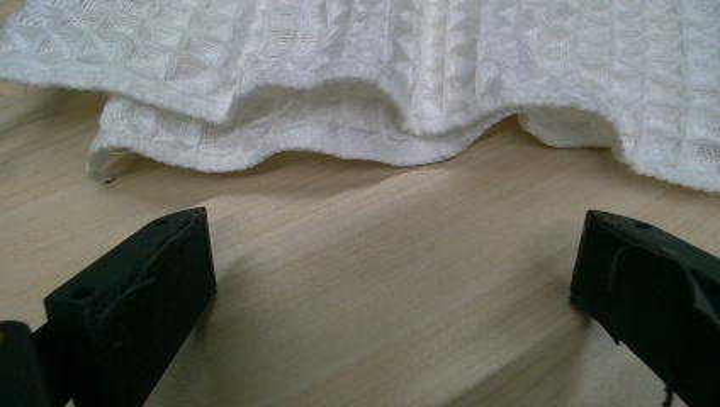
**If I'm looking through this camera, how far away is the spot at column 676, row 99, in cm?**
11.4 cm

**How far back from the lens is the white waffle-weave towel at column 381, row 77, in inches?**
3.9 in

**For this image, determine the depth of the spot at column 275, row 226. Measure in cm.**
10.4 cm

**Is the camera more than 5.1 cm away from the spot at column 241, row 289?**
yes

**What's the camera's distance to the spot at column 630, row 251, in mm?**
69 mm

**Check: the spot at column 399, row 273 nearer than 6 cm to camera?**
no

